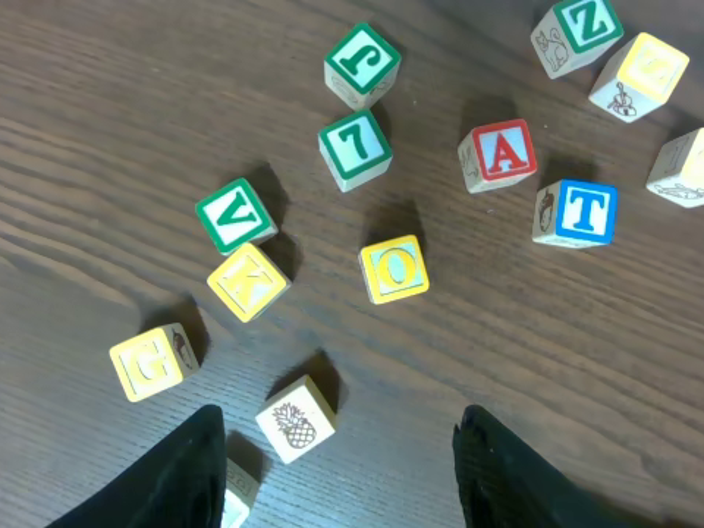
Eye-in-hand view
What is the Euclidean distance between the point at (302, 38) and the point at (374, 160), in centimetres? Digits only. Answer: 9.5
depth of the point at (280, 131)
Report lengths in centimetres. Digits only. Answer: 27.5
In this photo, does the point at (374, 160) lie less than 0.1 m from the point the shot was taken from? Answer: No.
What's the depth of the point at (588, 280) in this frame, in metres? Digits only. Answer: 0.277
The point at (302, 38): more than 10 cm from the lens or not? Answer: Yes.
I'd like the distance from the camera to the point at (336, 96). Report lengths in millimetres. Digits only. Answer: 277
